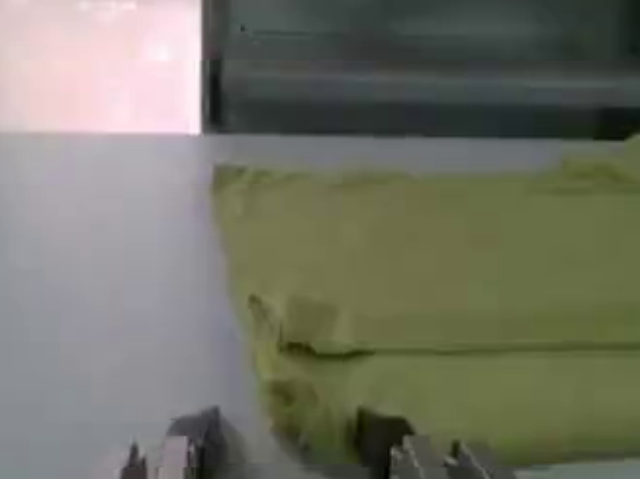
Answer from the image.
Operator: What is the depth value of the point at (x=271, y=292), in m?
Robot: 0.312 m.
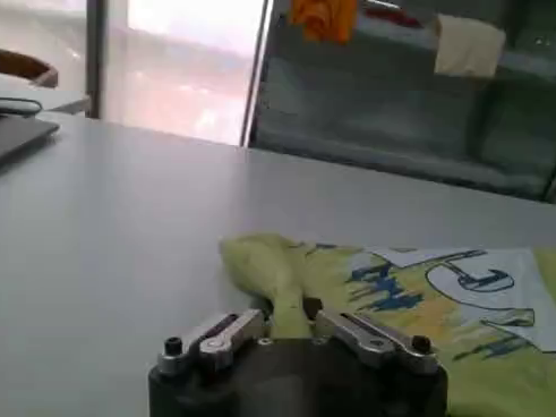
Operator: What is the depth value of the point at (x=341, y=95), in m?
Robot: 1.492 m.
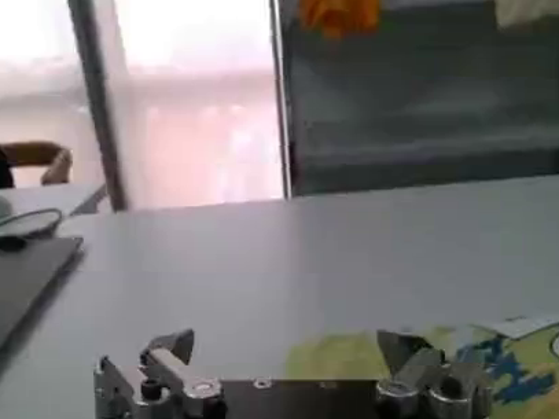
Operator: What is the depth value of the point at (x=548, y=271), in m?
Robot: 0.402 m.
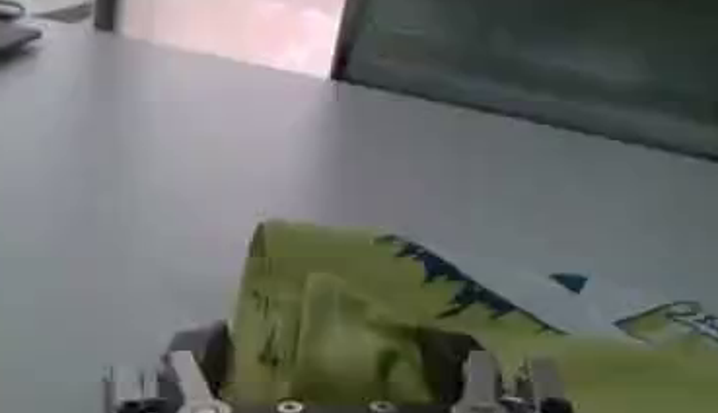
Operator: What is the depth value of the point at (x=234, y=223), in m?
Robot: 0.320 m.
